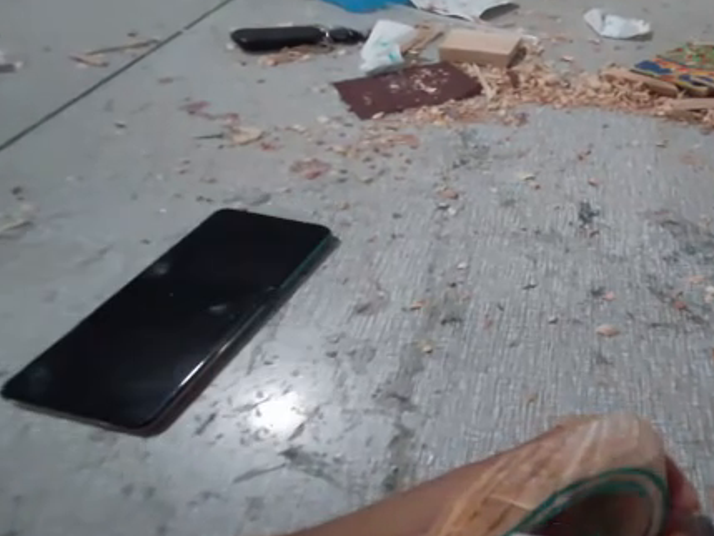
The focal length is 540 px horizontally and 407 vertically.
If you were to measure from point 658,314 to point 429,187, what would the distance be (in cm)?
19.8

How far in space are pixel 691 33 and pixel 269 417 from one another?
0.66m

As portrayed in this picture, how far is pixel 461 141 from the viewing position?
16.65 inches

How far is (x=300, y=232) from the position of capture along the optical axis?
351 millimetres

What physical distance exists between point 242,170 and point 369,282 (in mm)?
168

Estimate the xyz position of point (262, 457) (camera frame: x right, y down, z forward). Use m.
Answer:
(-0.036, 0.108, 0.261)

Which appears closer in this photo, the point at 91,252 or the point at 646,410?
the point at 646,410

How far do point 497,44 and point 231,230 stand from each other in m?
0.38

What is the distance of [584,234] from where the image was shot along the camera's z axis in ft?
1.06

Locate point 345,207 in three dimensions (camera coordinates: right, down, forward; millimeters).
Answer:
(-5, -54, 382)

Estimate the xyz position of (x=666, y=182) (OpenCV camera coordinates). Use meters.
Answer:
(0.220, -0.085, 0.347)

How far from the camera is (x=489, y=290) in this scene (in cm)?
30.4

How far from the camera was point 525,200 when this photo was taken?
35.7 centimetres

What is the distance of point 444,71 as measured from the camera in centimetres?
51.0

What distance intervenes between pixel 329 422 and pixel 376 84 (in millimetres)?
398

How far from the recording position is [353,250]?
34.9cm

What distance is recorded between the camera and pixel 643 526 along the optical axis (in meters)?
0.15

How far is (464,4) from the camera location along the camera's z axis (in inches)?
25.05

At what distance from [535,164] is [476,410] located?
0.820 ft
